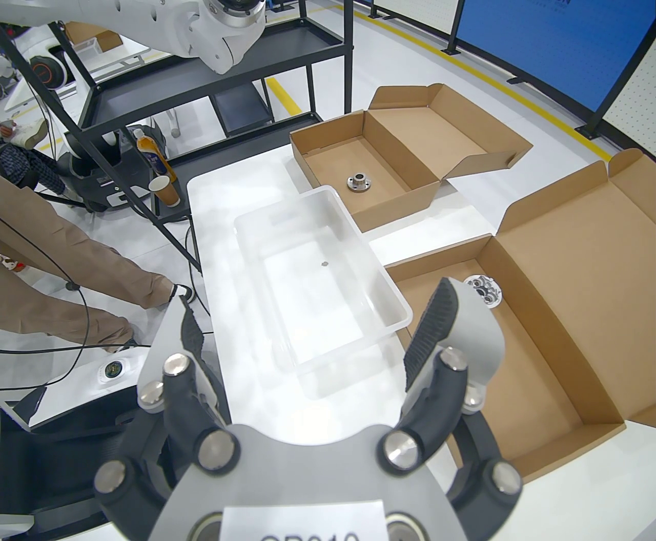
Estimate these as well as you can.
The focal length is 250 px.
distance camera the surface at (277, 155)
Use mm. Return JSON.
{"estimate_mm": 654}
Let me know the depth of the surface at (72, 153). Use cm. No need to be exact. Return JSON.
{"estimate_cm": 113}
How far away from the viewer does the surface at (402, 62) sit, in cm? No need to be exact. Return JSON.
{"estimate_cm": 196}
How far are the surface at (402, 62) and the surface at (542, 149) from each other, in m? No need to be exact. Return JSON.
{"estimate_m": 1.34}
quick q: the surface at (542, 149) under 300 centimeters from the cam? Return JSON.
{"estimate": true}
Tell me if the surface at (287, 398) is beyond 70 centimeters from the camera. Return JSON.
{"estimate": false}
